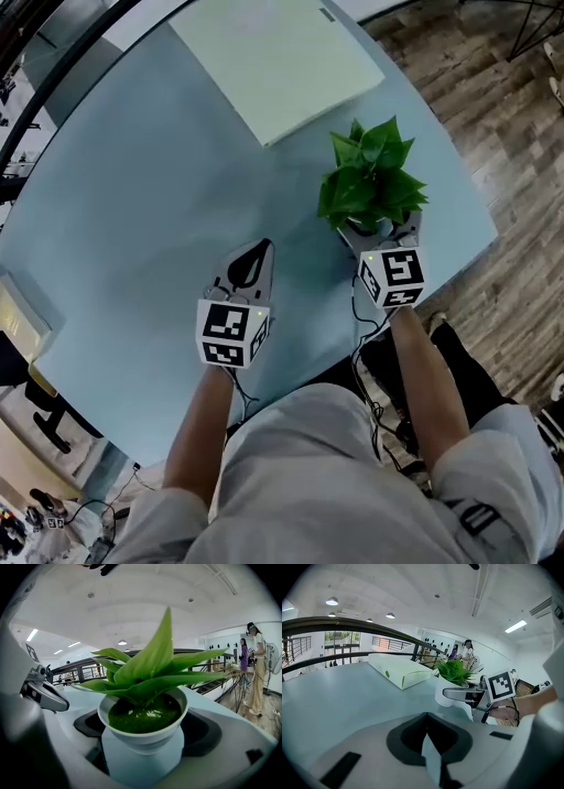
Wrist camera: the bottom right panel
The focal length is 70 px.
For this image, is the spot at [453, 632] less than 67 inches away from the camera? no
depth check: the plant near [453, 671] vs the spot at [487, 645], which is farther the spot at [487, 645]
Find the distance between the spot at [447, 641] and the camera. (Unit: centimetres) approximately 508.8 centimetres
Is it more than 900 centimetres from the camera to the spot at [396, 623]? no
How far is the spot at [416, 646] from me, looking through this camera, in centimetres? approximately 105.8 centimetres
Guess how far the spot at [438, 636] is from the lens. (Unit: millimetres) approximately 5294 millimetres
